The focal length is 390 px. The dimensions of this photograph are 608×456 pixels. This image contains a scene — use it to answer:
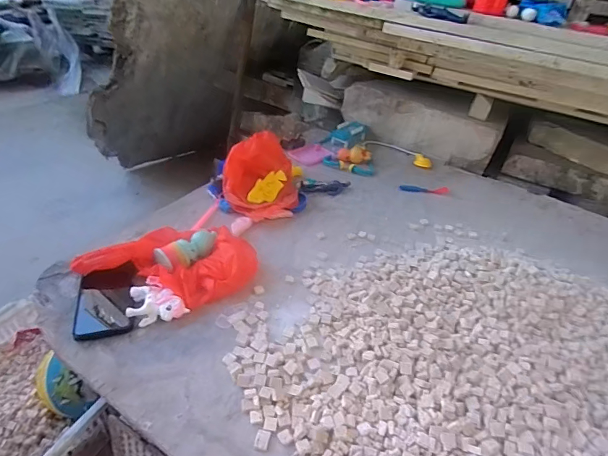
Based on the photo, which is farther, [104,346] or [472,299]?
[472,299]

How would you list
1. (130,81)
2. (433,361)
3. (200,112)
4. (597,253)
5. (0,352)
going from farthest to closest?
(200,112) > (130,81) > (0,352) > (597,253) > (433,361)

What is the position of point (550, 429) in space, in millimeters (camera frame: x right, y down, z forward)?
(287, 234, 460)

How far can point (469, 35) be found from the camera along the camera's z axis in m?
0.811

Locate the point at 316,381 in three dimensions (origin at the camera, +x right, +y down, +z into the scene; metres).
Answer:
(0.017, 0.206, 0.530)

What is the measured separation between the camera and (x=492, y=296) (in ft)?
2.120

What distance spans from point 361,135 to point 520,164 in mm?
457

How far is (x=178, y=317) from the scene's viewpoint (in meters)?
0.607

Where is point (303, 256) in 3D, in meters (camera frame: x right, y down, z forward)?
(-0.002, 0.055, 0.766)

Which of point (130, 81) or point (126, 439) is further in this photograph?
point (130, 81)

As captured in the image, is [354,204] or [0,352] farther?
[0,352]

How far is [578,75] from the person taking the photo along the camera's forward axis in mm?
759

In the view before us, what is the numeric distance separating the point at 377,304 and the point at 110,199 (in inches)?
60.89

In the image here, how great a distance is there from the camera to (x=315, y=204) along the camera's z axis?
0.906 metres

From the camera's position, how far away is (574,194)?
3.516 feet

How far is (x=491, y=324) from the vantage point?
0.597 m

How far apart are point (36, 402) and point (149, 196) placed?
3.555 ft

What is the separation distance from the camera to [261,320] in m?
0.624

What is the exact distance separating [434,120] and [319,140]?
334mm

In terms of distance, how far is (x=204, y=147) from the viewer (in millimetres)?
2005

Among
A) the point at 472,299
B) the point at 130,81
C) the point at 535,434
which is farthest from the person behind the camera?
the point at 130,81

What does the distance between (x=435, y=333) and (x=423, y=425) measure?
144mm

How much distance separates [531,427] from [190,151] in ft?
6.121
